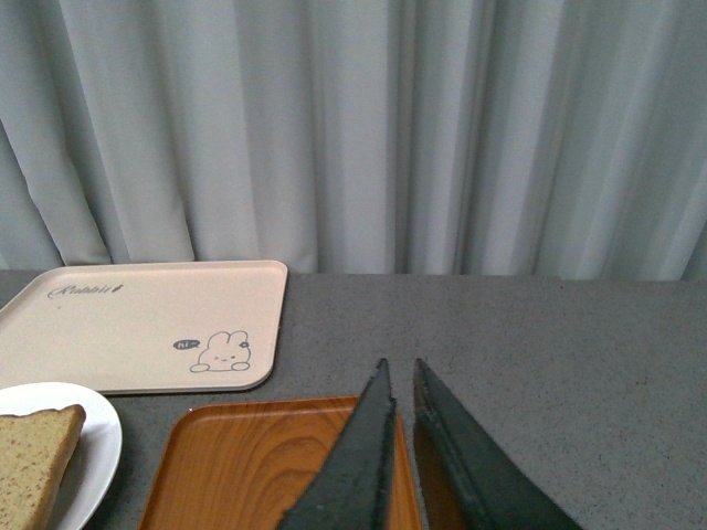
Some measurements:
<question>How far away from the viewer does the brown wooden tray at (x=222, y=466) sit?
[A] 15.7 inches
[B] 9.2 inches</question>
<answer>A</answer>
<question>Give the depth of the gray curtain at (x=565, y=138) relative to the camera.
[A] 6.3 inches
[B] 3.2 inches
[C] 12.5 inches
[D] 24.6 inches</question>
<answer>D</answer>
